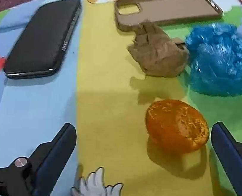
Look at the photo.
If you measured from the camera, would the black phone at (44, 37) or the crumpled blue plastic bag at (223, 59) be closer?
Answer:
The crumpled blue plastic bag
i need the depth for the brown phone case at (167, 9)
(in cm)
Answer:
22.7 centimetres
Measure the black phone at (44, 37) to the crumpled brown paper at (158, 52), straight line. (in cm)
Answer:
14.8 centimetres
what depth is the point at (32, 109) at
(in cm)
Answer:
16.5 centimetres
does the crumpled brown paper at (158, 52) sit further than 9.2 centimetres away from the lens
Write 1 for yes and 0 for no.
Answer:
1
